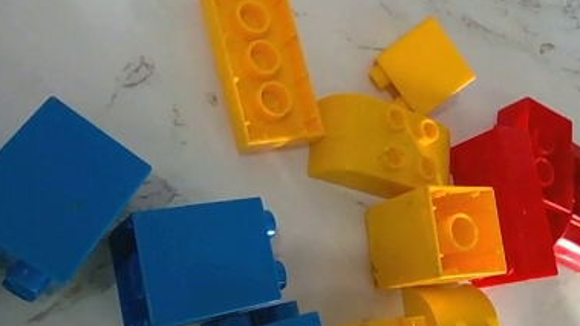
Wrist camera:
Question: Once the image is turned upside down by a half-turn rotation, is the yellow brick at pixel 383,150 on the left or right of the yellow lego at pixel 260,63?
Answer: left

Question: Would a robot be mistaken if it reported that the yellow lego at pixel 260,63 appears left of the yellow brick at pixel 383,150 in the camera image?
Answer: no

